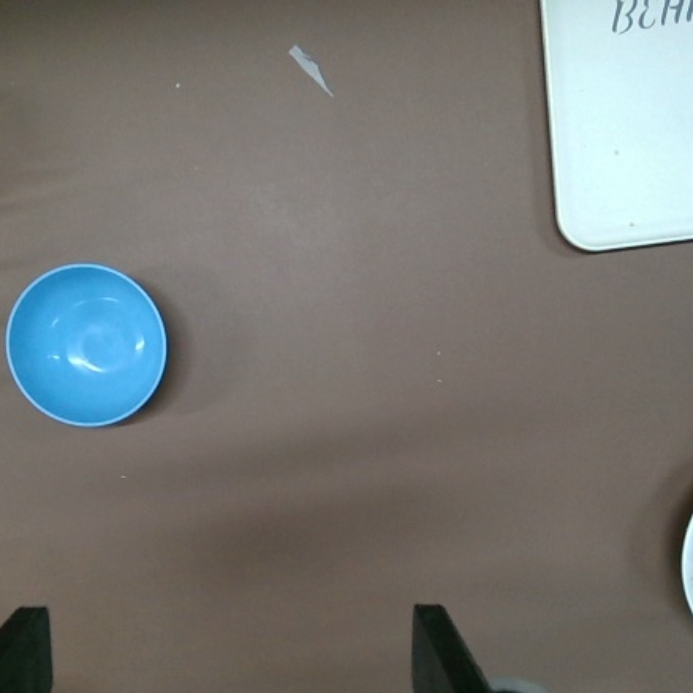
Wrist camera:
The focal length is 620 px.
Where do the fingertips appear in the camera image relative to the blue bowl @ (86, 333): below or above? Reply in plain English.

The fingertips appear below the blue bowl @ (86, 333) in the camera image.

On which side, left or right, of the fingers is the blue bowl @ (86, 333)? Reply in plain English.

Left, I think.

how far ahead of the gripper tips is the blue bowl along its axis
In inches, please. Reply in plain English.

About 15.4 in.

